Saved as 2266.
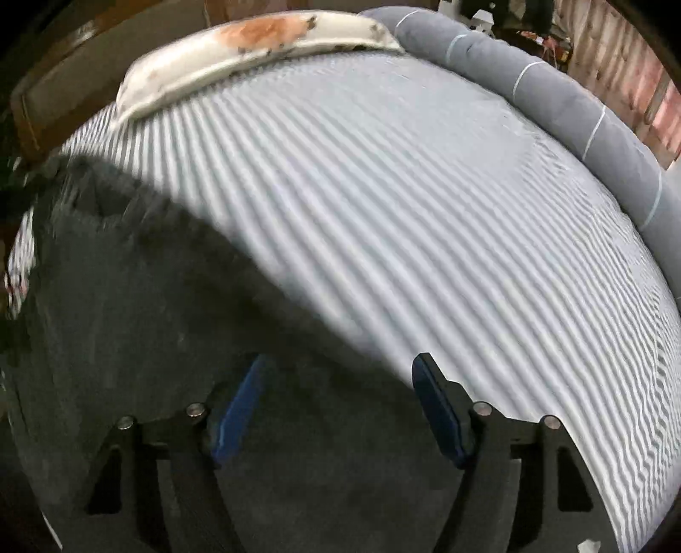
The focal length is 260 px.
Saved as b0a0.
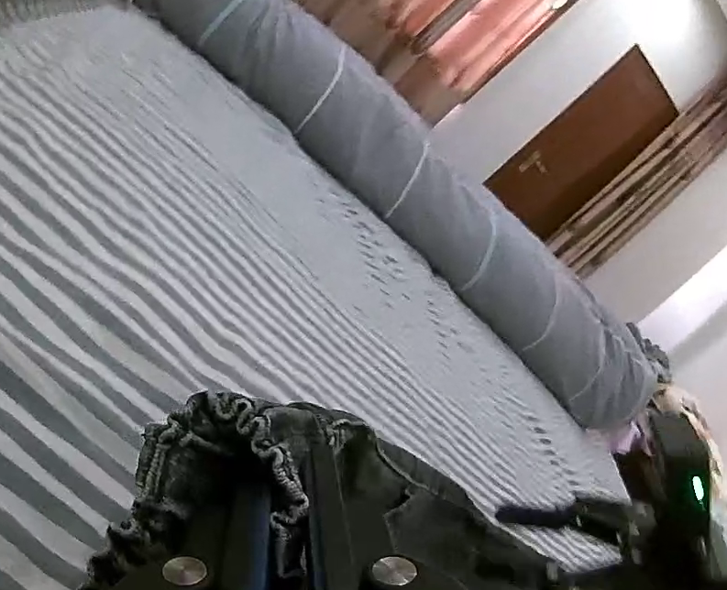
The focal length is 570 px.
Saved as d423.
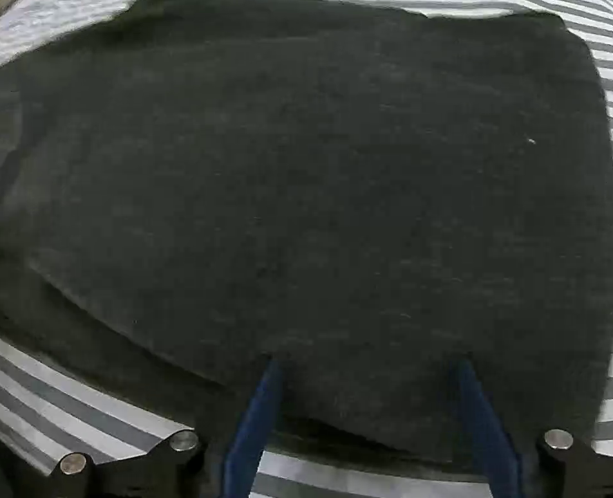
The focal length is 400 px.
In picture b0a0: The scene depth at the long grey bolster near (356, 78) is 83 cm.
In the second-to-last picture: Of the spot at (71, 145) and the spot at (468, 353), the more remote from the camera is the spot at (468, 353).
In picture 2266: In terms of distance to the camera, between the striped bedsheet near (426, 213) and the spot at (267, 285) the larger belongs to the striped bedsheet near (426, 213).
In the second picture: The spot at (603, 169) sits 362 cm from the camera.
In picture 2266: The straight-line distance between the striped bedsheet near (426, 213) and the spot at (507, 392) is 14 cm.
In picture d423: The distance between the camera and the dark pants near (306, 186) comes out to 15 cm.
